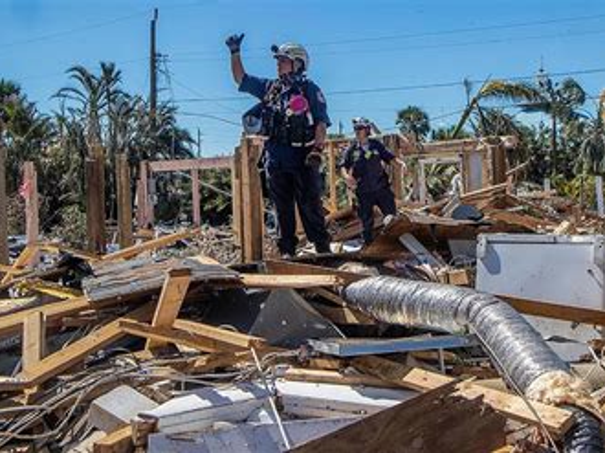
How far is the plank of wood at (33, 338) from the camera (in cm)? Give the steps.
Opposite edges: (35, 311), (33, 366)
Real span ≈ 29.6 cm
Span in pixels = √((35 - 33)² + (366 - 311)²) = 55 px
Focal length ≈ 880 px
Depth = focal length × real span / span in pixels = 880 × 29.6 / 55 = 473.6 cm
